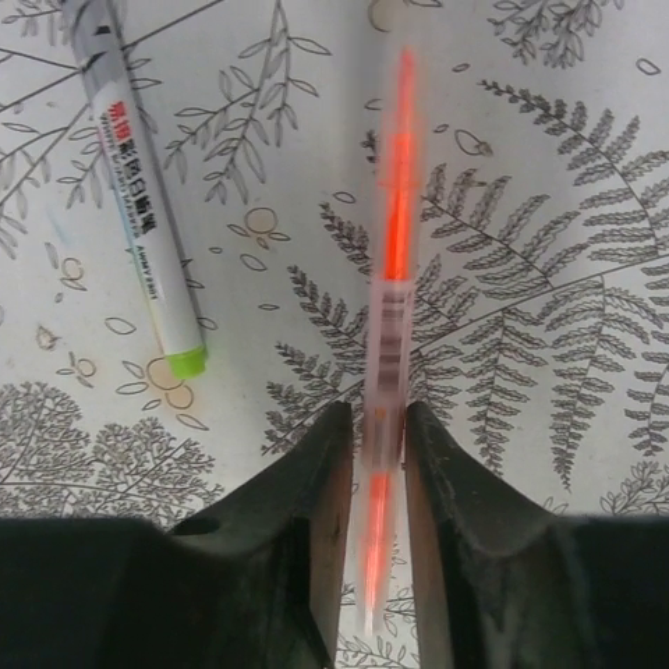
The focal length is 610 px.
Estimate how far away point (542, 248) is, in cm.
14.2
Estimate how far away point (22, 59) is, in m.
0.148
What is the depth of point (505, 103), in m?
0.134
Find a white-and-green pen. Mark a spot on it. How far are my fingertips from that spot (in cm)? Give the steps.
Where the fingertips would meet: pixel (377, 415), depth ≈ 14.9 cm
White-and-green pen: pixel (134, 170), depth ≈ 14.4 cm
Ahead = object depth - fingertip depth = 14.4 - 14.9 = -0.5 cm
Right of the fingertips ≈ -5.8 cm
Down from the fingertips ≈ -5.9 cm
Straight-line distance = √(ahead² + right² + down²) = √((-0.5)² + (-5.8)² + (-5.9)²) = 8.3 cm
